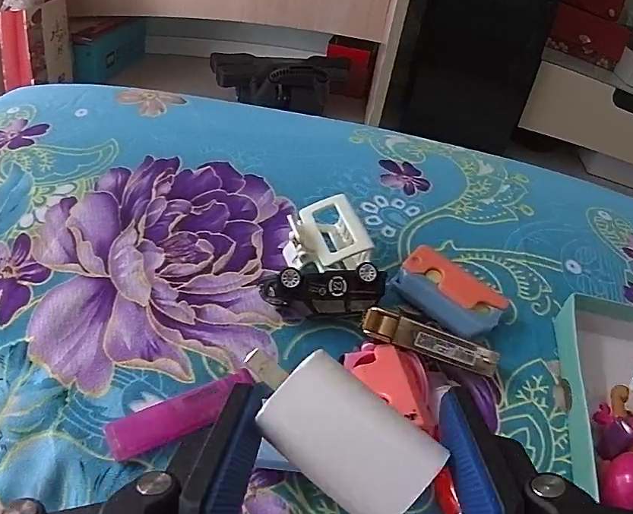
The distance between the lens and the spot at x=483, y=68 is 1175 mm.
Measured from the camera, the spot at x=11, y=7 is 984 mm away.
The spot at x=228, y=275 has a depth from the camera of 293 mm.
